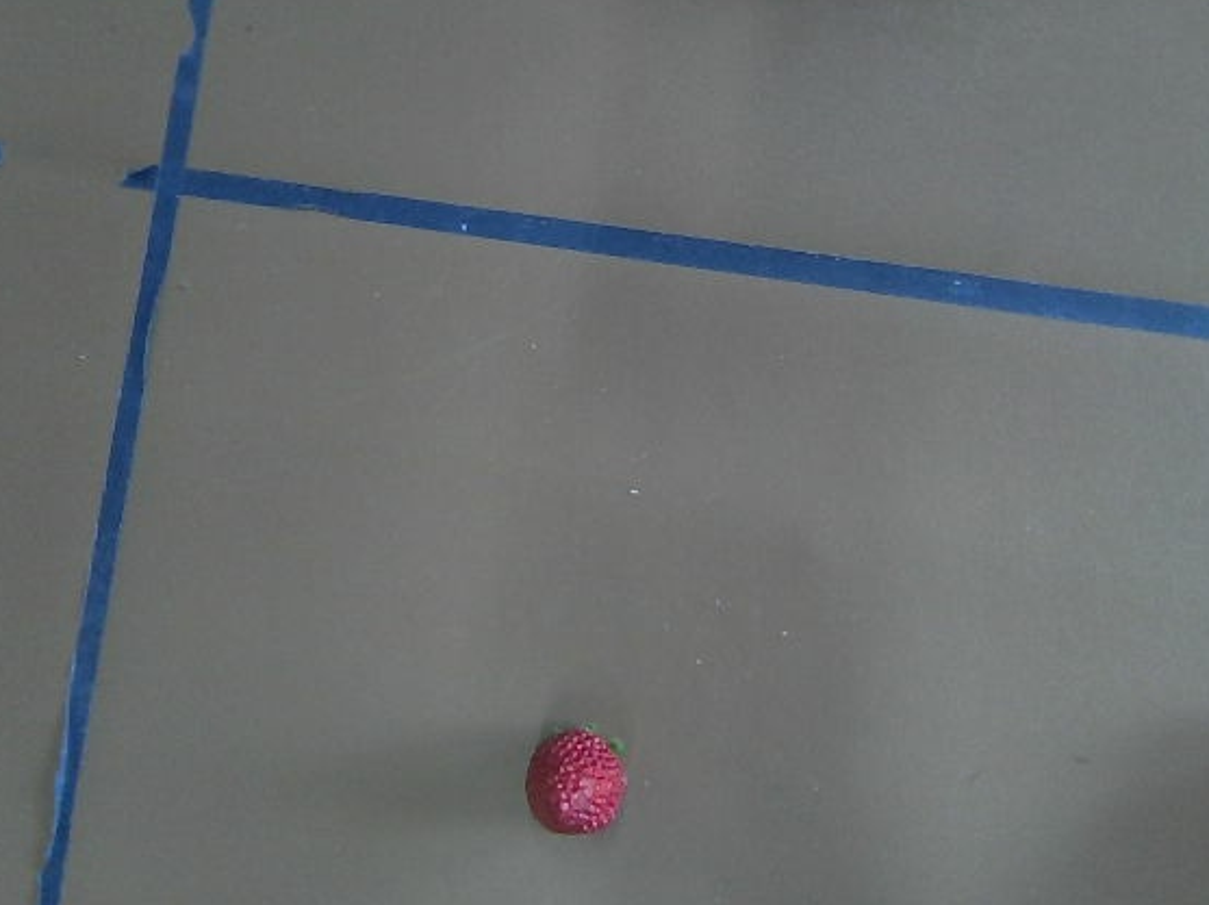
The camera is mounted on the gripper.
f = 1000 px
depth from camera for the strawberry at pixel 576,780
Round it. about 0.31 meters
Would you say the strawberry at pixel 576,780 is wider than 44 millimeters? nope
